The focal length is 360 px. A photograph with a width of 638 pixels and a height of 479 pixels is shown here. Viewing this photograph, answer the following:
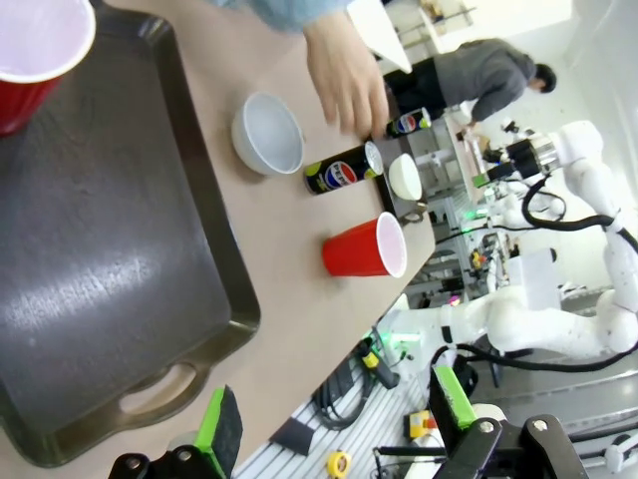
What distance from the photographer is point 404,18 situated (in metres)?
3.29

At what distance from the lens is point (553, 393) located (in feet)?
9.02

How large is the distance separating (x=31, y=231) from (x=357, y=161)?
41.9 centimetres

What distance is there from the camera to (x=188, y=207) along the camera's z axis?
0.36m

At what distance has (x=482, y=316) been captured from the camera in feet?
2.92

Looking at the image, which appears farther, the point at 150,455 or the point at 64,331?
the point at 150,455

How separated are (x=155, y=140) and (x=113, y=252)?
12.9cm

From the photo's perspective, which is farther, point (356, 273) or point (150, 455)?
point (356, 273)

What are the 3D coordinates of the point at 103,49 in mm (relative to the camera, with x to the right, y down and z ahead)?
(-225, -204, 291)

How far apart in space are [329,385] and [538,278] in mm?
2077

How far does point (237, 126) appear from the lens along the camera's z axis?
40.1 centimetres

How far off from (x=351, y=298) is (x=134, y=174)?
0.41 metres

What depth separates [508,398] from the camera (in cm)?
298.1

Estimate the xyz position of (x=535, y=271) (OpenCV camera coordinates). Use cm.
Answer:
(150.4, 18.6, 219.5)

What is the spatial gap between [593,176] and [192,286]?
0.78m

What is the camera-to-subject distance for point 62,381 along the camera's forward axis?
0.711ft

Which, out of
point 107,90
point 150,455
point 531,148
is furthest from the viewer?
point 531,148

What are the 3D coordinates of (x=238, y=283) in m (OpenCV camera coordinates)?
(-0.086, 0.042, 0.380)

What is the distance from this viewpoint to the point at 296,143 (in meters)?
0.48

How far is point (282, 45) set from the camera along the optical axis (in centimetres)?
59.4

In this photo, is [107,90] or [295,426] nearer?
[107,90]

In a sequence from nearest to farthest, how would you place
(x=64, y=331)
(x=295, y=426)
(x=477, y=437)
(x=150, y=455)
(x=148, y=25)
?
(x=477, y=437), (x=64, y=331), (x=150, y=455), (x=148, y=25), (x=295, y=426)

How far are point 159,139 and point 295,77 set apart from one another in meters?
0.35
